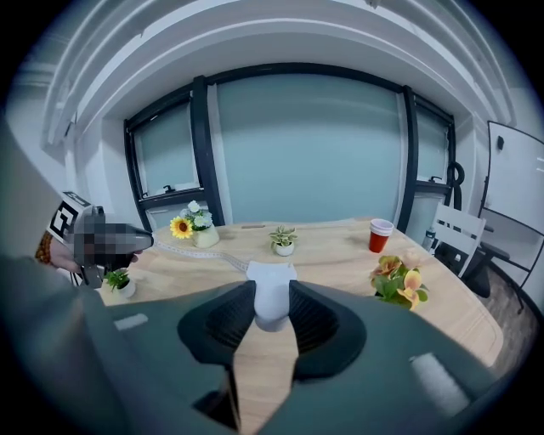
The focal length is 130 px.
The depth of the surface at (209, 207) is 92 cm.
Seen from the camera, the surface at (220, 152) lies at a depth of 85 cm.
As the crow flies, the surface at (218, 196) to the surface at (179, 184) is 40 cm.
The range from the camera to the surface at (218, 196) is 96 cm.
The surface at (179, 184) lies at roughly 95 cm from the camera.
